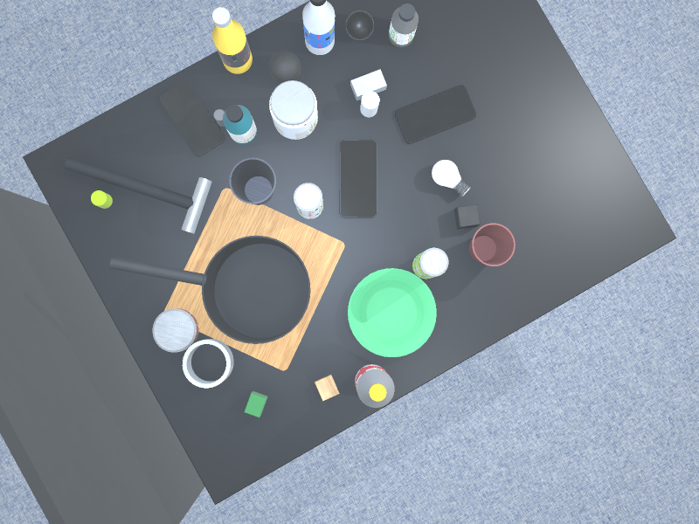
Going straight from the bottle @ [403, 25] to point [133, 431] covers 1.0 m.
The ball @ [359, 25] lies at roughly 1.5 m from the camera.
The distance separating point [371, 397] and point [269, 17] is roughly 1.5 m.
